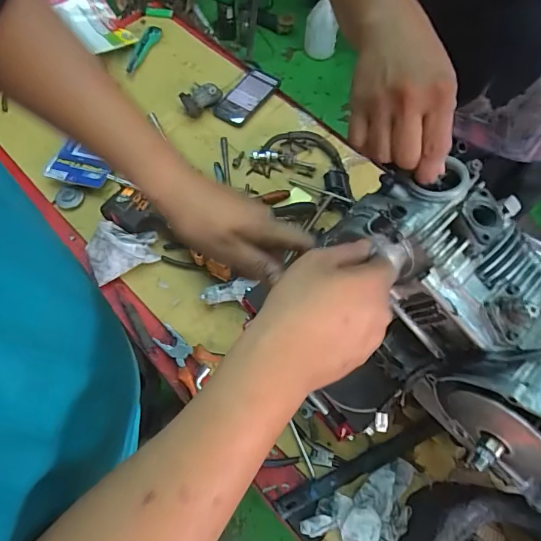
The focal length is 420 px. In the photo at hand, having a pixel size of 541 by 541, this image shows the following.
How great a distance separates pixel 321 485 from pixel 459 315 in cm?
36.1

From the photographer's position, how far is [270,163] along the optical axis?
88.3 cm

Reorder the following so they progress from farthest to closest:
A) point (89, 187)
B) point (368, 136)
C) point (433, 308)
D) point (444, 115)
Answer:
point (89, 187), point (433, 308), point (368, 136), point (444, 115)

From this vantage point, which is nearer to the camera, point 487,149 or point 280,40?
point 487,149

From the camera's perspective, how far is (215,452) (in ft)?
0.82

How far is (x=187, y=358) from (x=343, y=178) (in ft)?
1.50

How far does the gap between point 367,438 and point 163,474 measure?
19.01 inches

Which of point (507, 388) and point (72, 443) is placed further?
point (507, 388)

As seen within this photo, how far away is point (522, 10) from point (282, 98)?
1.725 ft

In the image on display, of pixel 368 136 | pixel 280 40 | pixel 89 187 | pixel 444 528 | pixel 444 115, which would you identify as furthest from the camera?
pixel 280 40

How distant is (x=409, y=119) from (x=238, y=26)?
2.19 meters

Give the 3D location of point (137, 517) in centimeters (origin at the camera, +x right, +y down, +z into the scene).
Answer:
(-7.4, 13.6, 23.5)

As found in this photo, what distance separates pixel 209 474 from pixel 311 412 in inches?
17.69

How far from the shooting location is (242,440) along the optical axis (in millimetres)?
252

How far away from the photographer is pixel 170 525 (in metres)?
0.23

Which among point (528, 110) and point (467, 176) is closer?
point (467, 176)

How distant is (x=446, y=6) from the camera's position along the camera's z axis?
0.57m

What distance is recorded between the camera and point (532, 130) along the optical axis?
67.5 centimetres

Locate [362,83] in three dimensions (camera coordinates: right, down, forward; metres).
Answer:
(0.079, -0.163, 0.369)

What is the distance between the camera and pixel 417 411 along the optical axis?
26.63 inches

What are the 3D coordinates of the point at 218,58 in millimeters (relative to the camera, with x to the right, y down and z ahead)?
(-131, -528, 1034)

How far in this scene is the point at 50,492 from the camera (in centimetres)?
25.7

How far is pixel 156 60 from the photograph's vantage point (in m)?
1.06
